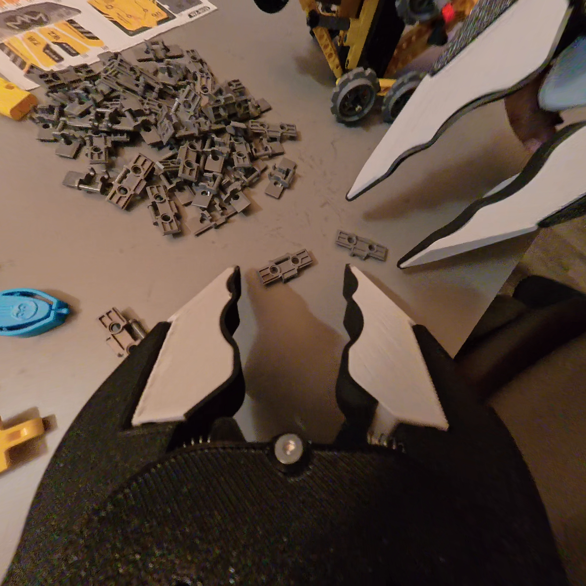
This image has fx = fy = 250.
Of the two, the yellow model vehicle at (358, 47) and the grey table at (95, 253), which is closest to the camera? the grey table
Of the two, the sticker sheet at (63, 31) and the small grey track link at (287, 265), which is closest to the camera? the small grey track link
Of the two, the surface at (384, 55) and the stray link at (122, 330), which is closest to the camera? the stray link at (122, 330)
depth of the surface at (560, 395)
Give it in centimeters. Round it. approx. 14 cm
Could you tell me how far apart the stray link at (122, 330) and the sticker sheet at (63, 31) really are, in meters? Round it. approx. 0.26 m
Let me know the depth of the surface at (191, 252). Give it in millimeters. approx. 163 mm
